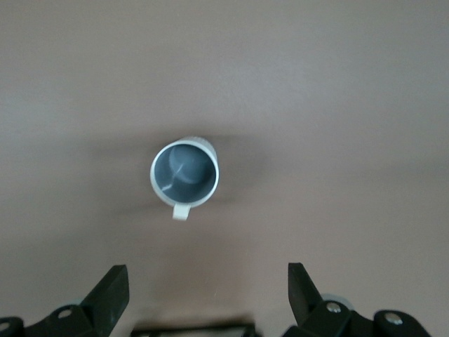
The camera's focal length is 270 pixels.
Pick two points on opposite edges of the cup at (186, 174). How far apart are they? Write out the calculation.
Physical size: about 8.9 cm
Opposite edges: (158, 195), (216, 154)
Size in the image = sqrt((216 - 158)^2 + (195 - 154)^2) = 71 px
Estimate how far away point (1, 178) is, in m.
0.43
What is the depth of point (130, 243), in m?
0.45
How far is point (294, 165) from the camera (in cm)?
42.3
